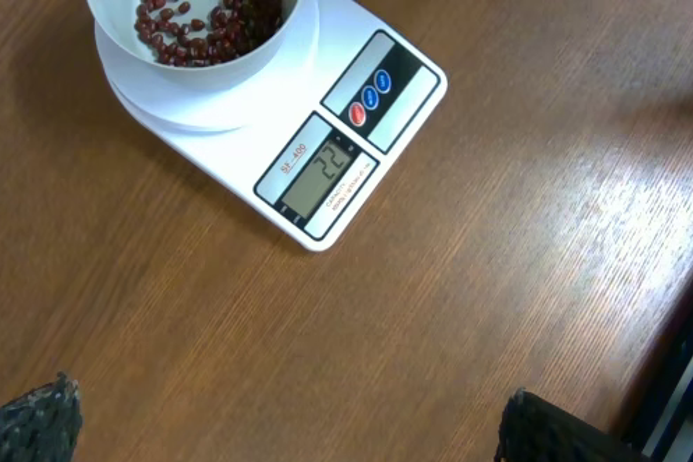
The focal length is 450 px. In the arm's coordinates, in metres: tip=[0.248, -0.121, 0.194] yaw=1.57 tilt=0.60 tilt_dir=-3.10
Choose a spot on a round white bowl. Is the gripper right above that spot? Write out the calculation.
Round white bowl: at (223, 76)
Spot straight below the gripper: (304, 348)
Offset right in the picture ≈ -0.046 m
Offset up in the picture ≈ 0.152 m
Picture right, in the arm's axes = (cos(yaw), sin(yaw)) = (cos(1.57), sin(1.57)) = (0.001, 1.000)
Picture up, in the arm's axes = (-sin(yaw), cos(yaw)) = (-1.000, 0.001)
Move = offset right × picture right + offset up × picture up = -0.046 × (0.001, 1.000) + 0.152 × (-1.000, 0.001) = (-0.152, -0.046) m
New position = tip + move = (0.248, -0.121) + (-0.152, -0.046) = (0.096, -0.167) m
Length of the move = √((-0.152)² + (-0.046)²) = 0.159 m
Lined up (within 0.02 m)? 0.159 ≥ 0.02, so no
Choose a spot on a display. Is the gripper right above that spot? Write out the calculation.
Display: at (332, 159)
Spot straight below the gripper: (304, 348)
Offset right in the picture ≈ 0.017 m
Offset up in the picture ≈ 0.122 m
Picture right, in the arm's axes = (cos(yaw), sin(yaw)) = (cos(1.57), sin(1.57)) = (0.001, 1.000)
Picture up, in the arm's axes = (-sin(yaw), cos(yaw)) = (-1.000, 0.001)
Move = offset right × picture right + offset up × picture up = 0.017 × (0.001, 1.000) + 0.122 × (-1.000, 0.001) = (-0.122, 0.017) m
New position = tip + move = (0.248, -0.121) + (-0.122, 0.017) = (0.126, -0.104) m
Length of the move = √((-0.122)² + 0.017²) = 0.123 m
Lined up (within 0.02 m)? 0.123 ≥ 0.02, so no
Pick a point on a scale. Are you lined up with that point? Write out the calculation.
Scale: at (299, 137)
Spot straight below the gripper: (304, 348)
Offset right in the picture ≈ -0.005 m
Offset up in the picture ≈ 0.136 m
Picture right, in the arm's axes = (cos(yaw), sin(yaw)) = (cos(1.57), sin(1.57)) = (0.001, 1.000)
Picture up, in the arm's axes = (-sin(yaw), cos(yaw)) = (-1.000, 0.001)
Move = offset right × picture right + offset up × picture up = -0.005 × (0.001, 1.000) + 0.136 × (-1.000, 0.001) = (-0.136, -0.005) m
New position = tip + move = (0.248, -0.121) + (-0.136, -0.005) = (0.112, -0.126) m
Length of the move = √((-0.136)² + (-0.005)²) = 0.136 m
Lined up (within 0.02 m)? 0.136 ≥ 0.02, so no
